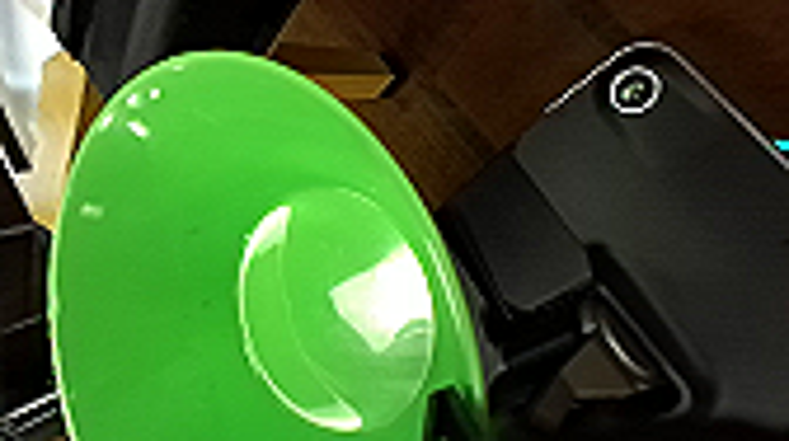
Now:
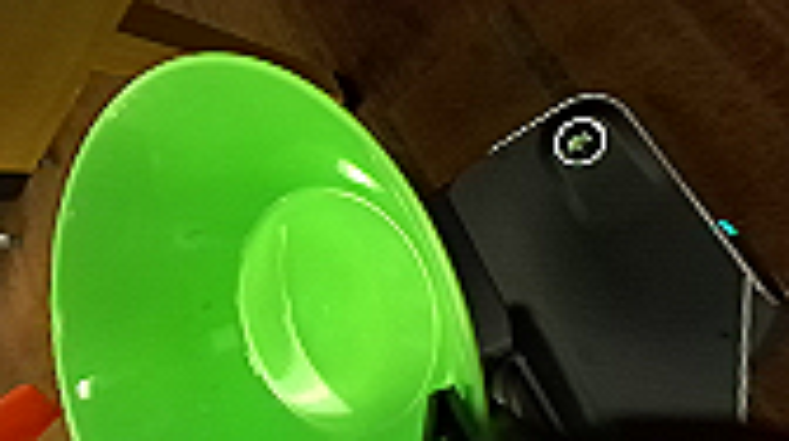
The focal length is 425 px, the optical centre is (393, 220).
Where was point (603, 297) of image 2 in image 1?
[673, 227]
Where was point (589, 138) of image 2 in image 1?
[642, 87]
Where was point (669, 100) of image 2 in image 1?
[718, 23]
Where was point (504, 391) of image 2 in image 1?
[593, 318]
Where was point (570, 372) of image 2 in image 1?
[650, 295]
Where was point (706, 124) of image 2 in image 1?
[760, 40]
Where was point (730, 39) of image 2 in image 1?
out of view
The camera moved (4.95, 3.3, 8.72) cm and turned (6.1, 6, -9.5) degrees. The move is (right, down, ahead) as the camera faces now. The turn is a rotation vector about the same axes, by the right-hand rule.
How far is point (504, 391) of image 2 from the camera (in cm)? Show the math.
Match in image 1: (593, 318)
Lens distortion: small
Without the rotation = (593, 318) rotated by (-6.1, -6, 9.5) degrees = (525, 390)
Parallax in x = 525 − 504 = 21 px
Pixels from centre = 525 − 393 = 132 px
Depth = (focal length × move right − pixels from centre × move ahead) / parallax = (425 × 4.95 − 132 × 8.72) / 21 = (2103.75 − 1151.04) / 21 = 952.71 / 21 = 45.4 cm
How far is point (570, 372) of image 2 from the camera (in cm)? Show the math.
Match in image 1: (650, 295)
Lens distortion: small
Without the rotation = (650, 295) rotated by (-6.1, -6, 9.5) degrees = (580, 374)
Parallax in x = 580 − 570 = 10 px
Pixels from centre = 580 − 393 = 187 px
Depth = (focal length × move right − pixels from centre × move ahead) / parallax = (425 × 4.95 − 187 × 8.72) / 10 = (2103.75 − 1630.64) / 10 = 473.11 / 10 = 47.3 cm
